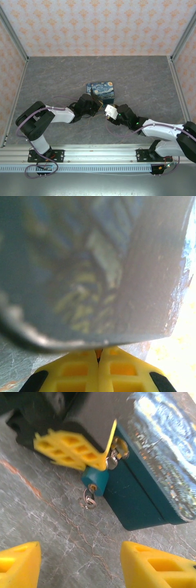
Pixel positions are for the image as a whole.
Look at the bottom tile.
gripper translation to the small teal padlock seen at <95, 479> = 0.013 meters right, then 0.019 meters up, then 0.060 meters forward
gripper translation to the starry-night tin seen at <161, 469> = 0.069 meters right, then 0.027 meters up, then 0.063 meters forward
